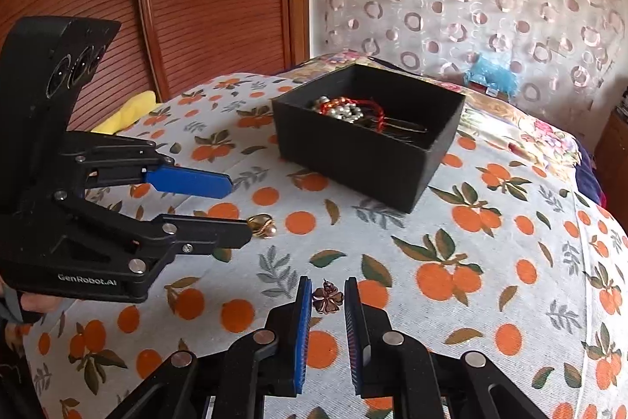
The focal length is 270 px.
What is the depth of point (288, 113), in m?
0.192
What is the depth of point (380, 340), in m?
0.077
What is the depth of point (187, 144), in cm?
26.1
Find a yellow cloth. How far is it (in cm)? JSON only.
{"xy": [129, 114], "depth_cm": 48.6}
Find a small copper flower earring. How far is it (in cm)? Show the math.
Location: (328, 297)
Endpoints: (316, 310), (338, 289)
Span in the image = √((338 − 316)² + (310 − 289)²) = 30 px
Actual span ≈ 1.5 cm
Distance = focal length × actual span / span in the image = 270 × 1.5 / 30 = 13.5 cm
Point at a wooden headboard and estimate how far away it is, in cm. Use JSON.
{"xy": [177, 13], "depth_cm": 60.0}
